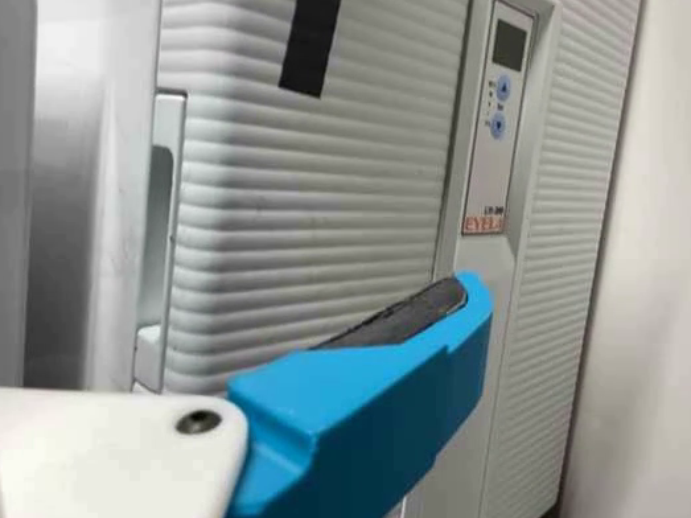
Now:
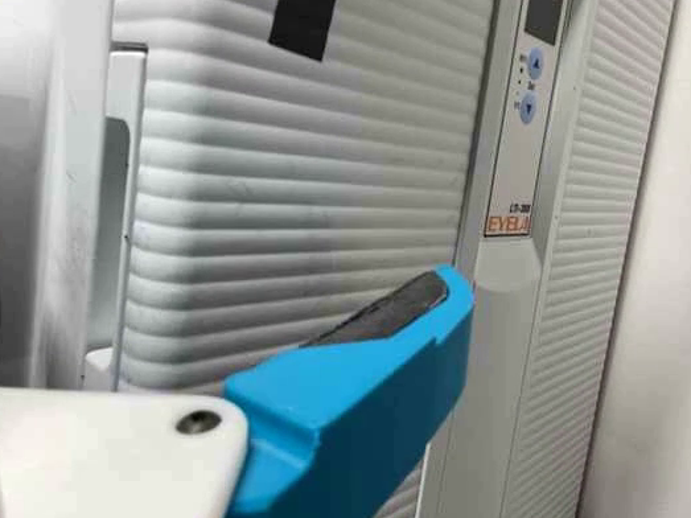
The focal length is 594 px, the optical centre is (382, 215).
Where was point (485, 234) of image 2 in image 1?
[462, 233]
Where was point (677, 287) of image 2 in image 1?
[644, 279]
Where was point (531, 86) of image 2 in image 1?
[500, 107]
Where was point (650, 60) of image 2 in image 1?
[614, 77]
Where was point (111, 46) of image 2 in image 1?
[156, 91]
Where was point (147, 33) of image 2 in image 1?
[185, 82]
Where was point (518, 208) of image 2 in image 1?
[492, 210]
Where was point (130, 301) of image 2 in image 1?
[174, 287]
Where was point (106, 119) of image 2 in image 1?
[152, 147]
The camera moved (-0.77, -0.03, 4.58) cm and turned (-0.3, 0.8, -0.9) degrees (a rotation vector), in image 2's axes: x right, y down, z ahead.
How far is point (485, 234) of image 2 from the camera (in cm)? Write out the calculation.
Match in image 1: (462, 233)
Lens distortion: small
With the camera's turn undone = (462, 233) rotated by (0.3, -0.8, 0.9) degrees = (453, 231)
Disparity in x = 453 - 485 = -32 px
Pixels from centre = 453 - 382 = 71 px
Depth = (focal length · move right - pixels from centre · move ahead) / disparity = (594 · (-0.77) - 71 · 4.58) / (-32) = (-457.38 - 325.18) / (-32) = -782.56 / (-32) = 24.5 cm
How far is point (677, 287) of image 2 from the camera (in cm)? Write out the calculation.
Match in image 1: (644, 279)
Lens distortion: small
With the camera's turn undone = (644, 279) rotated by (0.3, -0.8, 0.9) degrees = (633, 279)
Disparity in x = 633 - 677 = -44 px
Pixels from centre = 633 - 382 = 251 px
Depth = (focal length · move right - pixels from centre · move ahead) / disparity = (594 · (-0.77) - 251 · 4.58) / (-44) = (-457.38 - 1149.58) / (-44) = -1606.96 / (-44) = 36.5 cm
